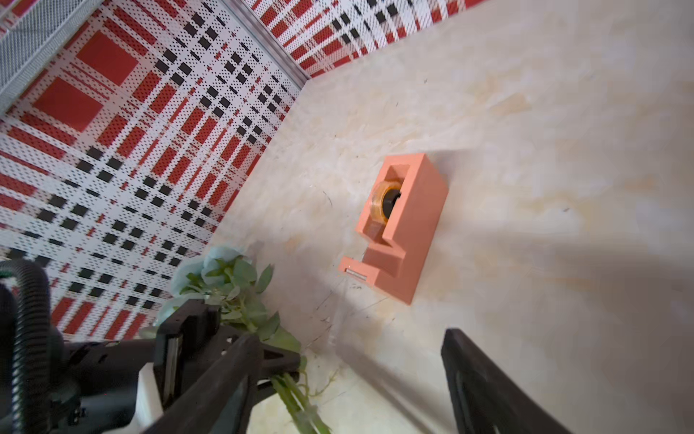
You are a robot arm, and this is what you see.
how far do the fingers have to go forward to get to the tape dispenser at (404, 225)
approximately 4.4 in
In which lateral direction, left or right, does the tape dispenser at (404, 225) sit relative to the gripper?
right
